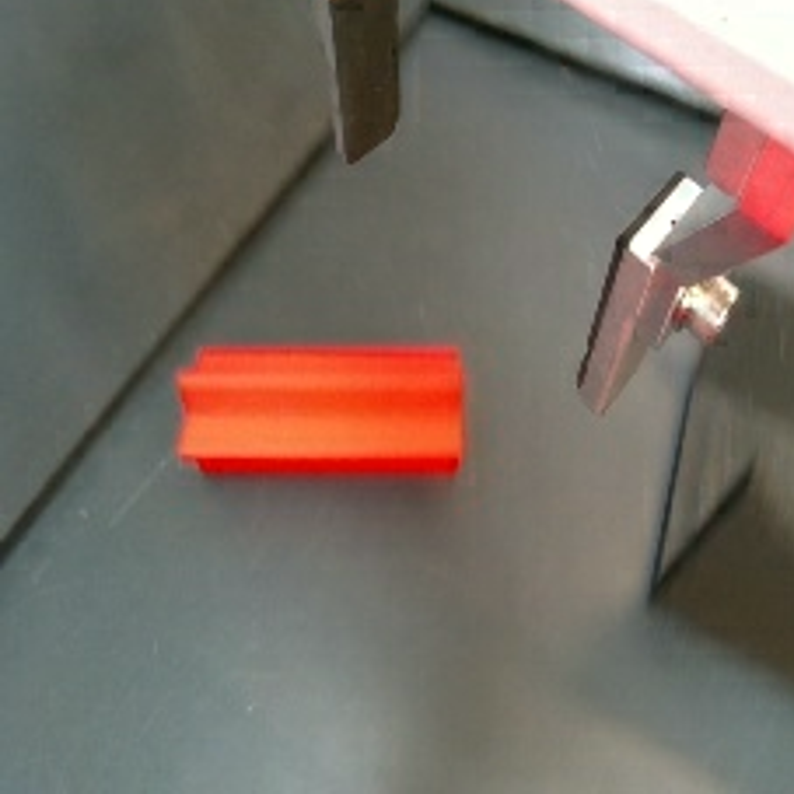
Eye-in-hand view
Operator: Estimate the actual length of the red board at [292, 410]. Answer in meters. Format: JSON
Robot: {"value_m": 0.099}
